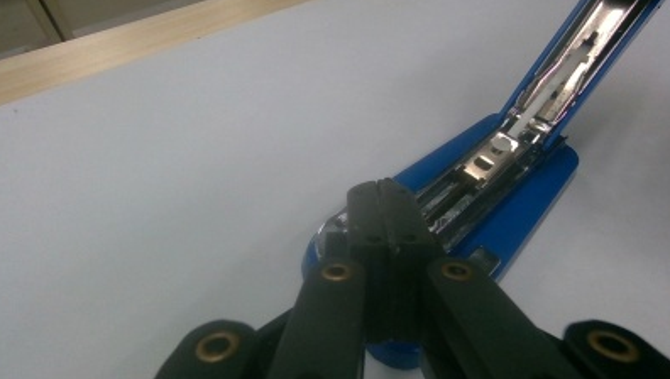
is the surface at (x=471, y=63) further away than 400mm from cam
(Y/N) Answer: N.
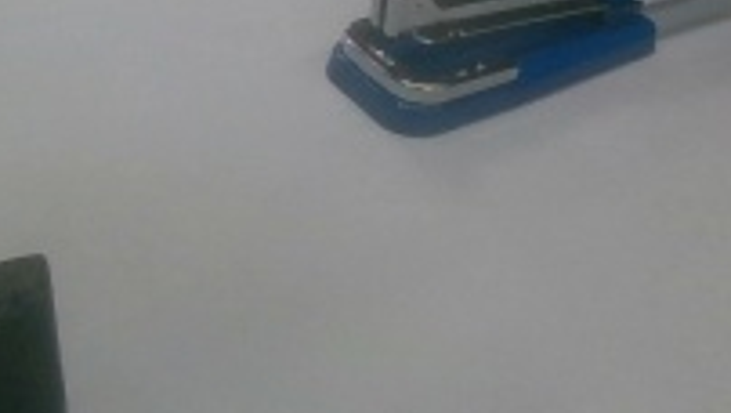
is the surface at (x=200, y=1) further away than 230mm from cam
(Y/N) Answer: Y.
